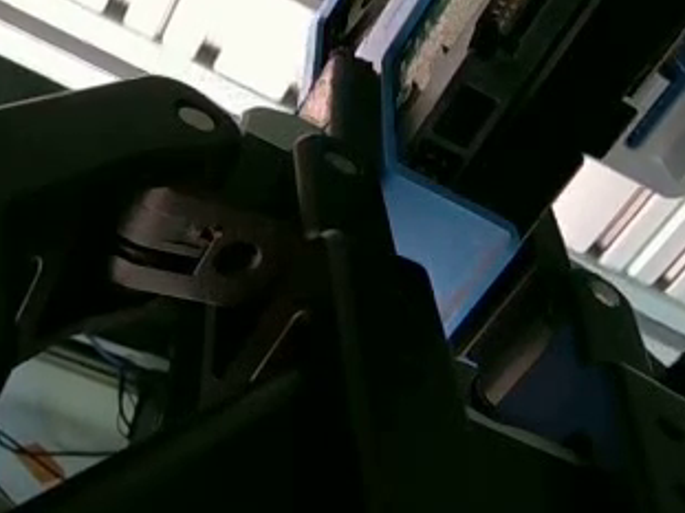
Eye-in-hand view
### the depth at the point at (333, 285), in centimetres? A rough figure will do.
9

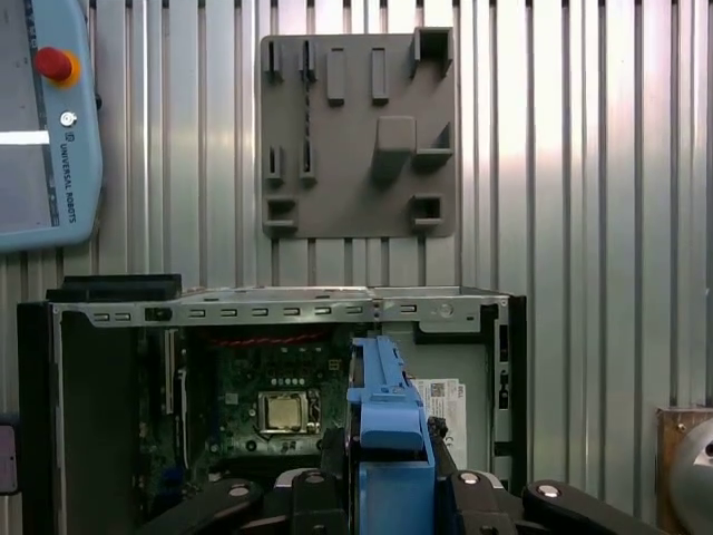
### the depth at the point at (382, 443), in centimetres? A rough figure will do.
12

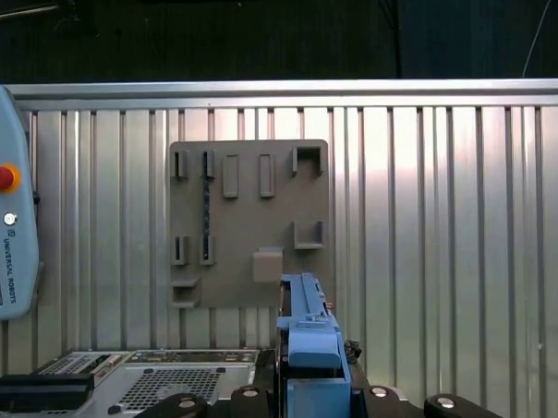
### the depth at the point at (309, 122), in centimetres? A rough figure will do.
49

